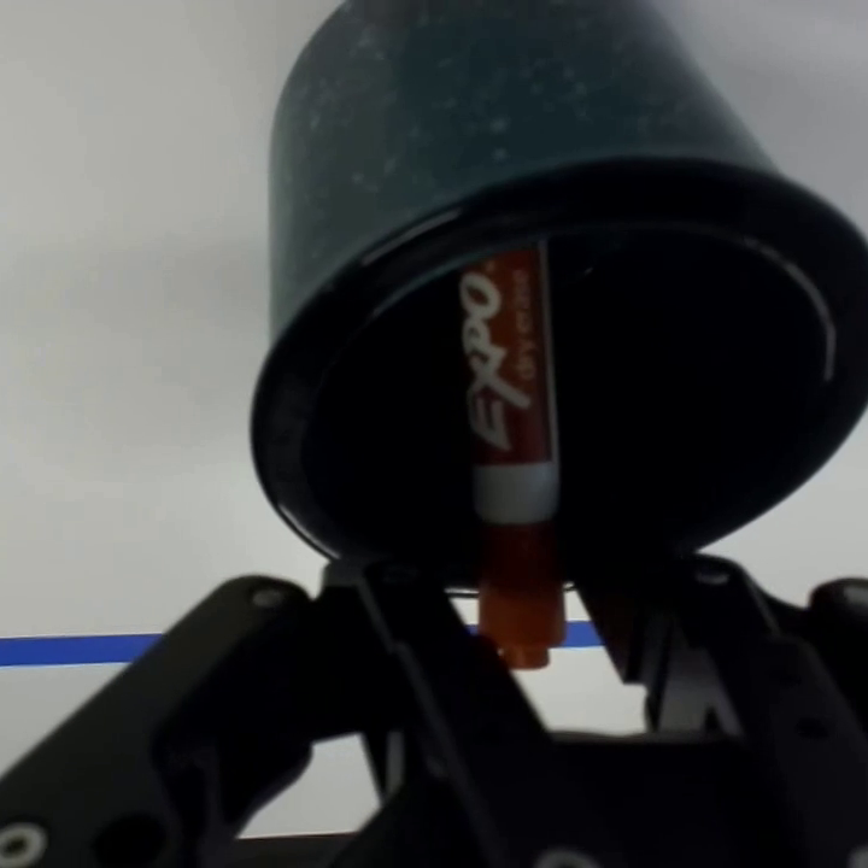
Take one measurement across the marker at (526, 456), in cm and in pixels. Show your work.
Real span ≈ 1.5 cm
Opposite edges: (473, 460), (556, 455)
Span in the image = sqrt((556 - 473)^2 + (460 - 455)^2) = 83 px
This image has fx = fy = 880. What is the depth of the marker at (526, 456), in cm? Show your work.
Depth = focal length * real span / span in the image = 880 * 1.5 / 83 = 15.9 cm
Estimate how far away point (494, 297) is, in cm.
16.1
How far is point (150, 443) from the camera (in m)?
0.277
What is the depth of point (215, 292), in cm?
23.4
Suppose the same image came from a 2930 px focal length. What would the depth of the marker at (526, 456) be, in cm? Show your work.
Depth = focal length * real span / span in the image = 2930 * 1.5 / 83 = 53.0 cm
